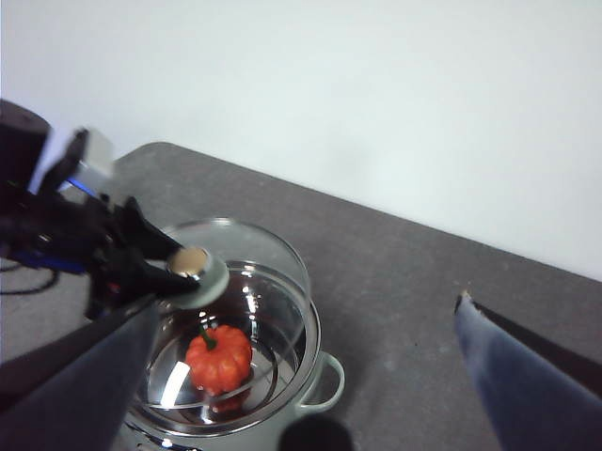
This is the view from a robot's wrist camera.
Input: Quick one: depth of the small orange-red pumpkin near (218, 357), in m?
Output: That's 0.497 m.
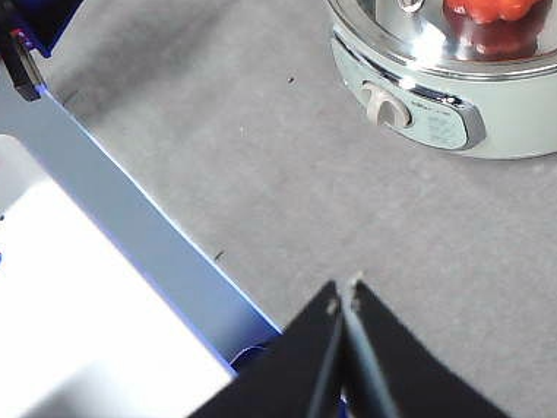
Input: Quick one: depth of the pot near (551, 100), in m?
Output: That's 0.365 m.
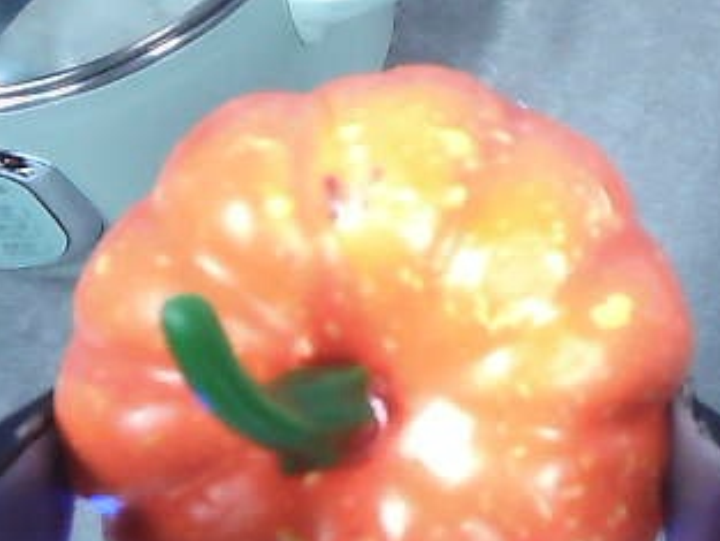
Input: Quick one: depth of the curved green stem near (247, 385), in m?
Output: That's 0.099 m.
